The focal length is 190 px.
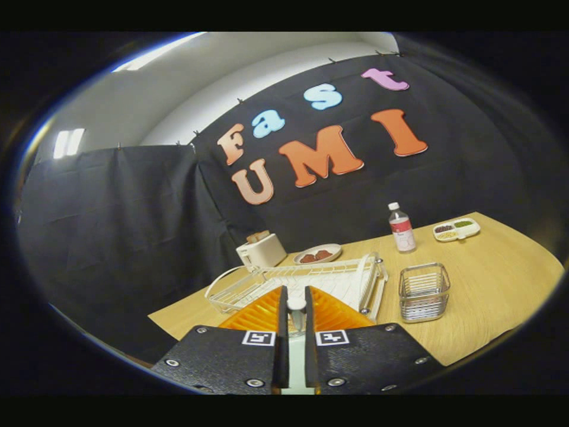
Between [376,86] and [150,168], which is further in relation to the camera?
[150,168]

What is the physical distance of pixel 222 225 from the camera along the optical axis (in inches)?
47.80

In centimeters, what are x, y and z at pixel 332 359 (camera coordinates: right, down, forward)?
(1.7, 6.1, 5.0)

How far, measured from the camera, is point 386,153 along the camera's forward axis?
0.654 meters

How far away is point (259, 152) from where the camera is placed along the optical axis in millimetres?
957

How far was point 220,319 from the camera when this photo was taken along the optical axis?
1.492 ft

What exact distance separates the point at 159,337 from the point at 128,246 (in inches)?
25.16

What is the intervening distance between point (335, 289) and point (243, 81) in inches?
57.98

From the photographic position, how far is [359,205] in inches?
29.89

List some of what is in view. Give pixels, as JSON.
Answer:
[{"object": "white wire dish rack", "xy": [285, 279]}, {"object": "wooden counter", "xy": [492, 284]}, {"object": "slim silver metal spoon", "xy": [296, 309]}, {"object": "clear wire-lined basket", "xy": [424, 290]}]

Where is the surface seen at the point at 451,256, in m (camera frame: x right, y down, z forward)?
(0.440, 0.125, 0.358)

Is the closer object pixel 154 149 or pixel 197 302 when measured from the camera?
pixel 197 302

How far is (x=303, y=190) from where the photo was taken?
2.871ft

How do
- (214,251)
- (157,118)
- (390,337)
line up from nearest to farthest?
(390,337) < (214,251) < (157,118)

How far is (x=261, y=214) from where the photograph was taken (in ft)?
3.387

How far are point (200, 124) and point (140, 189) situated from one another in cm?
74.2

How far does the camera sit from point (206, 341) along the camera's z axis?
6.0cm

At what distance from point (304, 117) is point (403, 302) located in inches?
34.32
